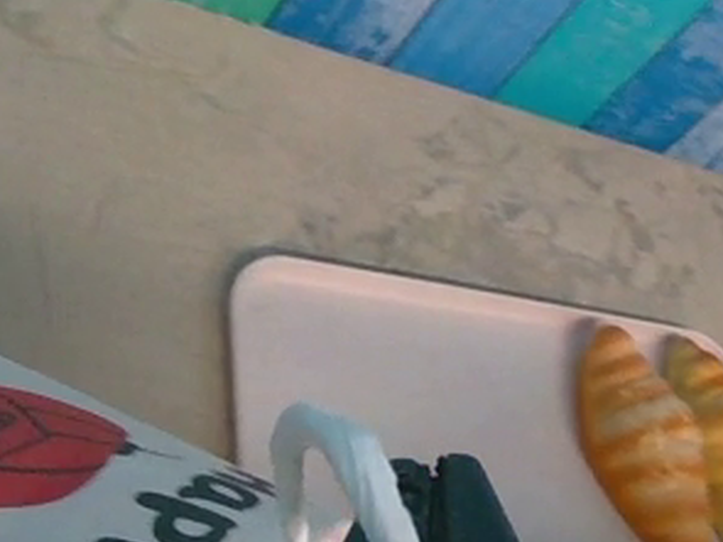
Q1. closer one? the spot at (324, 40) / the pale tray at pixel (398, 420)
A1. the pale tray at pixel (398, 420)

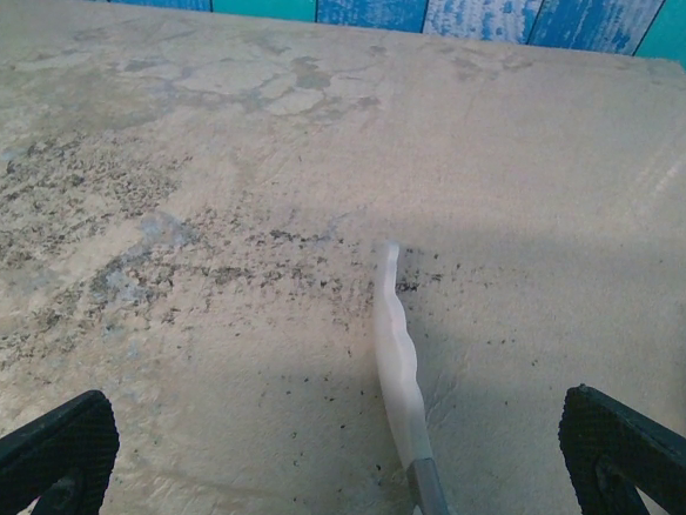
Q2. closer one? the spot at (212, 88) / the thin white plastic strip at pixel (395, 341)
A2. the thin white plastic strip at pixel (395, 341)

